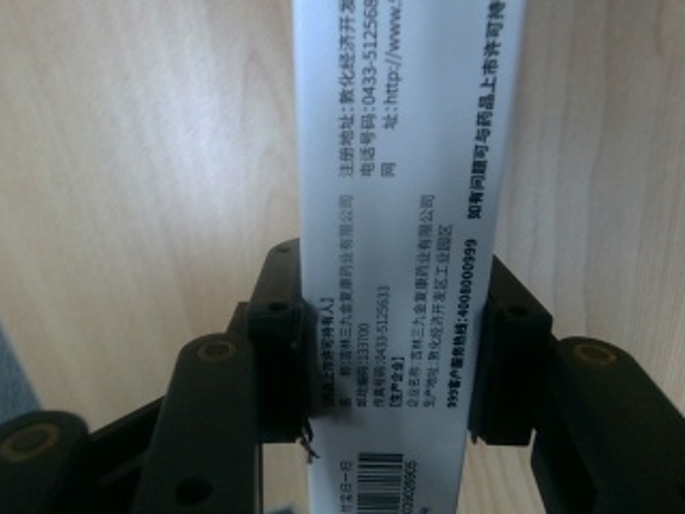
**Estimate, in the real 3D scene, the distance from the spot at pixel (476, 382) to the white box at (403, 215). A rough figure will do.**
3 centimeters

**Which one is closer up, the white box at (403, 215) or the spot at pixel (555, 238)?**
the white box at (403, 215)

**Give me the depth of the spot at pixel (476, 382). A rough figure will do.**
8 centimeters

**distance from camera to the spot at pixel (375, 230)? A rough figure will do.**
7 centimeters

**Tell which is farther away: the spot at pixel (452, 238) or the spot at pixel (93, 416).**
the spot at pixel (93, 416)

**Tell me the distance from the viewpoint to the spot at pixel (531, 315). A rough figure will do.**
8 centimeters

**From where this photo was taken, how far away is the spot at pixel (335, 461)? A rough figure will do.**
9 centimeters

